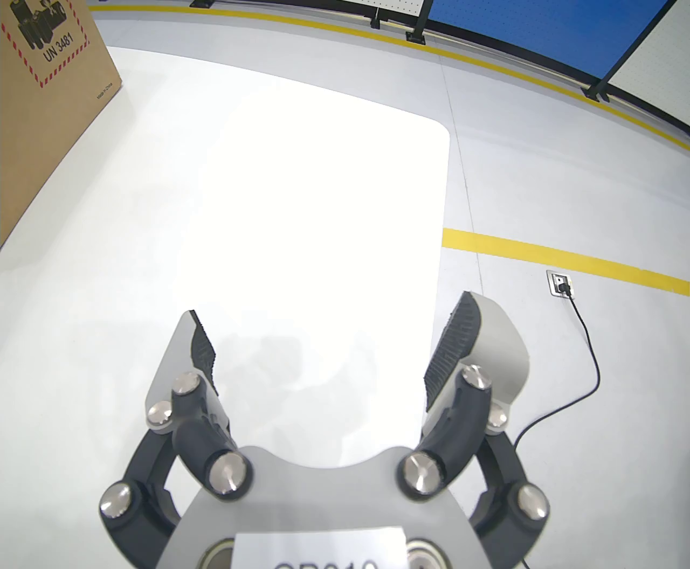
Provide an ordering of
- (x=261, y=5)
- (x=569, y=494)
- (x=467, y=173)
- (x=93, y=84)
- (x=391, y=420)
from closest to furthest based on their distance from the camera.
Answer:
(x=391, y=420) → (x=93, y=84) → (x=569, y=494) → (x=467, y=173) → (x=261, y=5)

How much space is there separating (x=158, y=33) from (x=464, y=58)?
1.961 meters

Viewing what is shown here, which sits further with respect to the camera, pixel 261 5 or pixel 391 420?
pixel 261 5

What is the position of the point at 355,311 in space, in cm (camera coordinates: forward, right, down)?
(25.1, 2.2, 2.7)

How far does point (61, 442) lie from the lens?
0.186m

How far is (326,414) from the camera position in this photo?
0.704 feet

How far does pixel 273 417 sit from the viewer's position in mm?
210

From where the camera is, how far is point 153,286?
9.44 inches

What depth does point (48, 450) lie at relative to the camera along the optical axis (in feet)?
0.599

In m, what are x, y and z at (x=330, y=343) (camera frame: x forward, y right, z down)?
(0.237, -0.002, 0.054)

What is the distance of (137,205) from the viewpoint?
0.269m

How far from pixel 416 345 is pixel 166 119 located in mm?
401

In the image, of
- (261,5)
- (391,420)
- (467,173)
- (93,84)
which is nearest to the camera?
(391,420)

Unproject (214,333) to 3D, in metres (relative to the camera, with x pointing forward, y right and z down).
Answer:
(0.230, -0.103, 0.044)

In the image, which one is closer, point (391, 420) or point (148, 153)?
point (391, 420)

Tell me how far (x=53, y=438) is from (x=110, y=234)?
0.594ft

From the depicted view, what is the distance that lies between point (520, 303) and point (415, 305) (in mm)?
921

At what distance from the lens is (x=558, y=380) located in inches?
32.69

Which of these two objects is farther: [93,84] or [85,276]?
[93,84]

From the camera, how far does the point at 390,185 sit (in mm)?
318

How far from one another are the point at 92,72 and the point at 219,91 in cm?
14.8

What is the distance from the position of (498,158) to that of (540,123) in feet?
1.957

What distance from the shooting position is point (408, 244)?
0.288 meters
